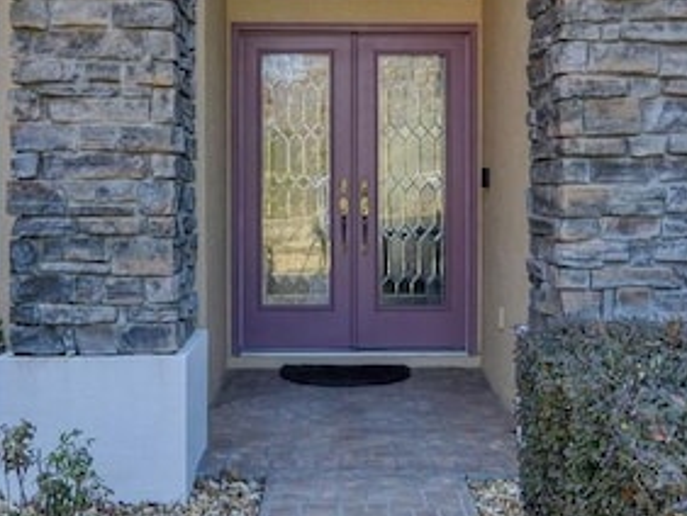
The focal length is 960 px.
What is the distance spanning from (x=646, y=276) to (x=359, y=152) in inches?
121

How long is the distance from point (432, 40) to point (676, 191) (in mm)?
3004

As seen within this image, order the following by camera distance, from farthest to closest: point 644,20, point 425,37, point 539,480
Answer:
1. point 425,37
2. point 644,20
3. point 539,480

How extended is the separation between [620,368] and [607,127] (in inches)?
63.8

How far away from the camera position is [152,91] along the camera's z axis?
4215 mm

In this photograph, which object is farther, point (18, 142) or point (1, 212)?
point (1, 212)

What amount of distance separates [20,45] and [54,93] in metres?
0.27

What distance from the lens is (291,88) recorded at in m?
6.97

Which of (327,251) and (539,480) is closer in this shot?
(539,480)

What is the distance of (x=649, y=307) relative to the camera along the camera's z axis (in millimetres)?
4330

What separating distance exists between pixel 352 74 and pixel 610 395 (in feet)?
15.1

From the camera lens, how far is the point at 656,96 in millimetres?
4251

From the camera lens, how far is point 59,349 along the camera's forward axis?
4.31 m

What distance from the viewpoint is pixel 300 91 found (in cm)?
697

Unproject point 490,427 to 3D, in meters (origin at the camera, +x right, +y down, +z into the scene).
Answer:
(0.85, 0.96, 5.63)

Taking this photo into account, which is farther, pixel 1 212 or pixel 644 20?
pixel 1 212

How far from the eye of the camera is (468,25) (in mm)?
6808

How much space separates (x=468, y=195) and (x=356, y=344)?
1.36 metres

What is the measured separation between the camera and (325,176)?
7.05 metres

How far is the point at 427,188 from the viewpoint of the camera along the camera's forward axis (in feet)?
23.2

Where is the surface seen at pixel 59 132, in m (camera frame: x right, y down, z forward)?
(-1.25, -0.56, 4.23)

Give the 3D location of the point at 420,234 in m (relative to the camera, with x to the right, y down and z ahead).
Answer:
(0.57, -0.18, 7.10)

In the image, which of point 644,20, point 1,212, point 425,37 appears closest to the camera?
point 644,20
